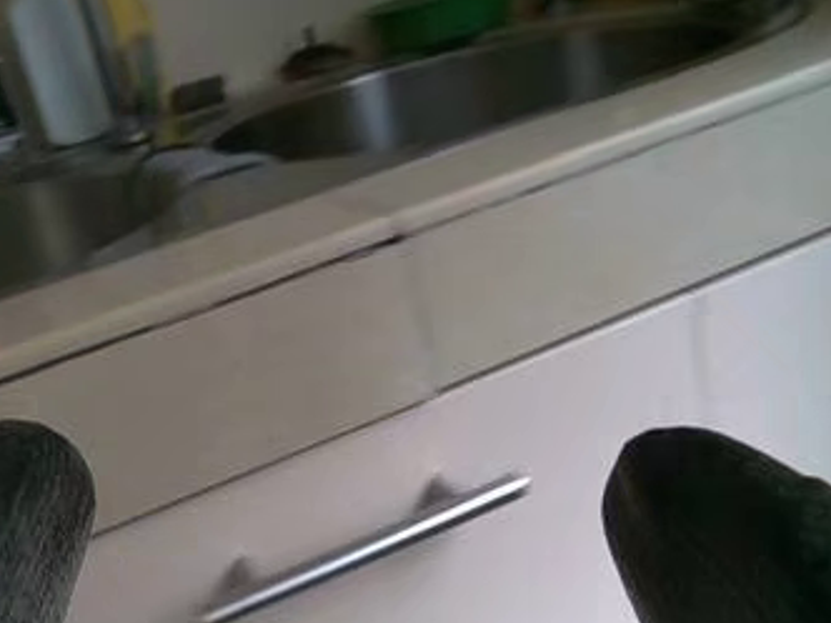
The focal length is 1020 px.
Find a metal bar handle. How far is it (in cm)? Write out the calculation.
Position in the image: (241, 594)
Endpoints: (216, 598), (523, 476)
Span in the image = √((523 − 216)² + (598 − 476)²) = 330 px
True span ≈ 13.8 cm
Depth = focal length × true span / span in the image = 1020 × 13.8 / 330 = 42.7 cm
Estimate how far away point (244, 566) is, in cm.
41.5
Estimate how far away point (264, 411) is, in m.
0.398
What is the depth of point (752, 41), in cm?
55.9
